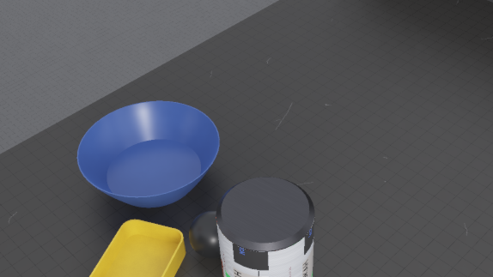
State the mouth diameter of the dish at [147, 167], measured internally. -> approximately 13.7cm
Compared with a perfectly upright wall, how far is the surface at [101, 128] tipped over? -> approximately 27°
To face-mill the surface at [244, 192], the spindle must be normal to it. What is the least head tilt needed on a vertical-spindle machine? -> approximately 0°
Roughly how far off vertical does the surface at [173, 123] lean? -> approximately 32°
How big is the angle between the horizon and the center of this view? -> approximately 42°
